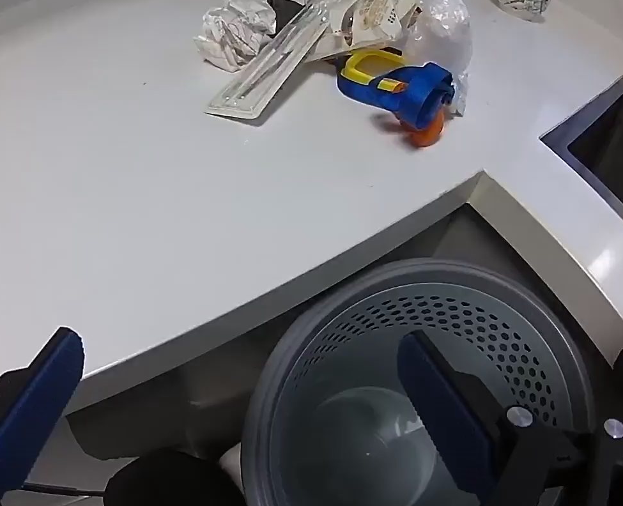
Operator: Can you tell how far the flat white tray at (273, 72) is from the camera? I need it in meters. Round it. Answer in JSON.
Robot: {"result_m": 0.28}
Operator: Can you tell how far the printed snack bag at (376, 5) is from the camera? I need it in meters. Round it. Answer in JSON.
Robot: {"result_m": 0.27}
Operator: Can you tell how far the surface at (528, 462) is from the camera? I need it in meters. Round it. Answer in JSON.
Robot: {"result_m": 0.06}
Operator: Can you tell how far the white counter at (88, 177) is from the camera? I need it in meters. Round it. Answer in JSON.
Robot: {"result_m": 0.23}
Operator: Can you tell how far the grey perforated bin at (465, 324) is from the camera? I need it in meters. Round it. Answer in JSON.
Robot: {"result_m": 0.34}
